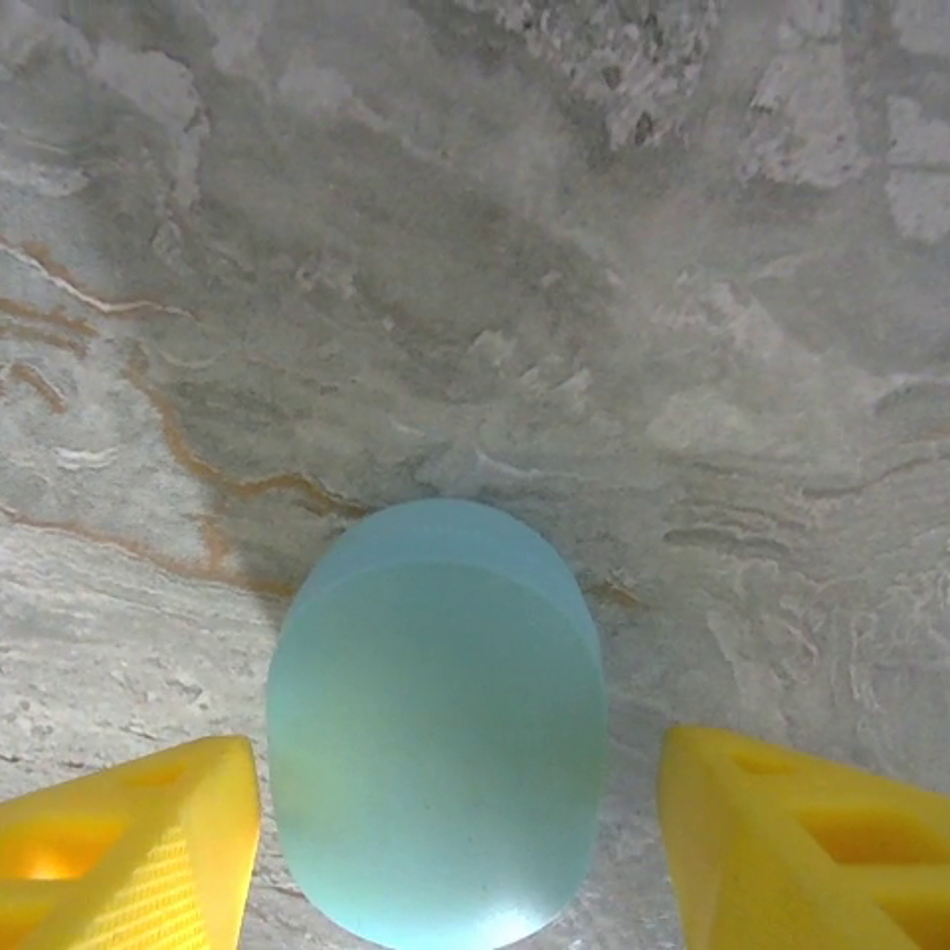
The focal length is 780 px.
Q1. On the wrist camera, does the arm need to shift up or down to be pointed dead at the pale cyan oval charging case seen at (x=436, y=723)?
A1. up

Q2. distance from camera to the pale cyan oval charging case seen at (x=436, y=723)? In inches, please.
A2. 3.2

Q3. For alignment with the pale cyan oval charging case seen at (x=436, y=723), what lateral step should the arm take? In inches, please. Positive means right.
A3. -0.1

